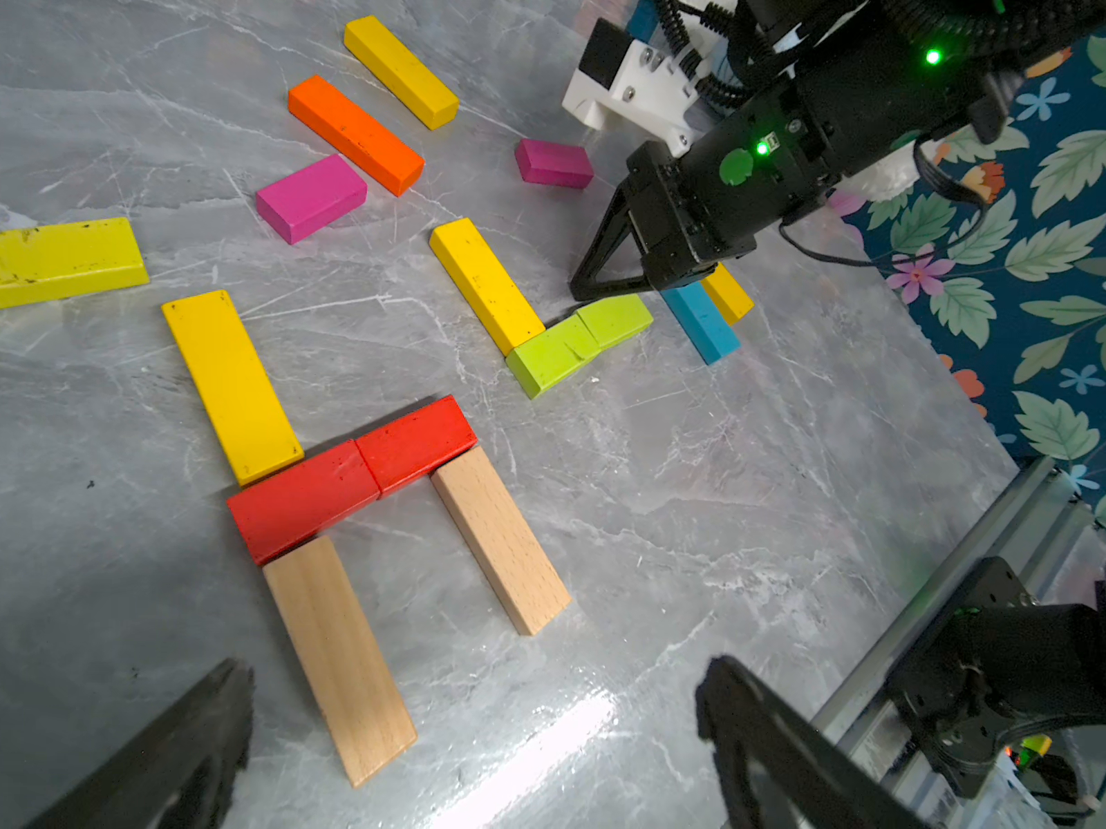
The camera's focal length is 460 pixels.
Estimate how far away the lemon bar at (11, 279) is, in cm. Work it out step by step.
Real size ≈ 3.2 cm
Edges: (5, 231), (15, 306)
Size in pixels = √((15 - 5)² + (306 - 231)²) = 76 px
Distance from the camera = focal length × real size / size in pixels = 460 × 3.2 / 76 = 19.4 cm
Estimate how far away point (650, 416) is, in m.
0.322
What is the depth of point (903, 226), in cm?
55.2
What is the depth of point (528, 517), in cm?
26.2
